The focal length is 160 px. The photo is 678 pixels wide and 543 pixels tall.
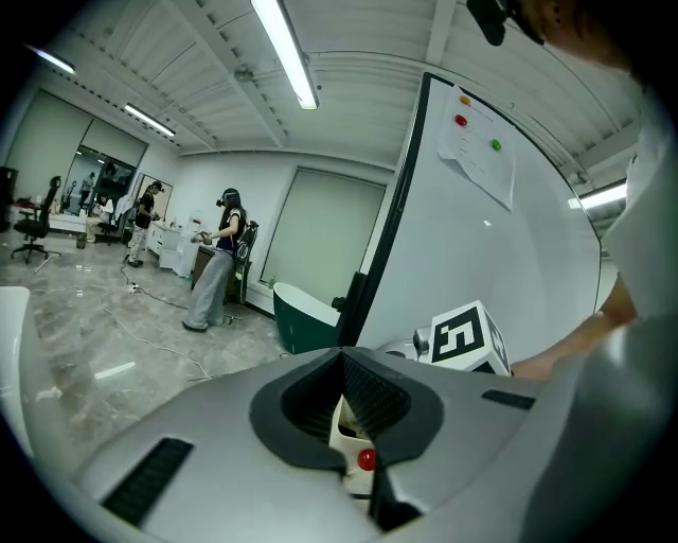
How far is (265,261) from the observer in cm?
246.3

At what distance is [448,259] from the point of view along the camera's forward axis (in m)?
0.234

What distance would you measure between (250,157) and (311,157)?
4.185 feet

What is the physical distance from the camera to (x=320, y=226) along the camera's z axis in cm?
236.2

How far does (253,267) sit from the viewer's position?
8.069 feet

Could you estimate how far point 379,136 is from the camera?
65.45 inches

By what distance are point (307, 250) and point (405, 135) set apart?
2.039 meters

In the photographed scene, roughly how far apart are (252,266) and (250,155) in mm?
2165

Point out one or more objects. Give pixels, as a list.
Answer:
- cream holder (355, 451)

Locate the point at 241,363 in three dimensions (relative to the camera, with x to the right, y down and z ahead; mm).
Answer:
(-953, 907, 1286)

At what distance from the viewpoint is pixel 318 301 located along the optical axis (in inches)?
86.80

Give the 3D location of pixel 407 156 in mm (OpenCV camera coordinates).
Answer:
(119, -199, 232)

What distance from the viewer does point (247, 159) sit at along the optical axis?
2.459 meters

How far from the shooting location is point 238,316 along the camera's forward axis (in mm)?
2055

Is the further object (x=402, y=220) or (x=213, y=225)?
(x=213, y=225)

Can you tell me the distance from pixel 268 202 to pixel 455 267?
110.78 inches

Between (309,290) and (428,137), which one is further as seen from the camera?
(309,290)

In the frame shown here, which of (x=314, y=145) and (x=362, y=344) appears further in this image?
(x=314, y=145)
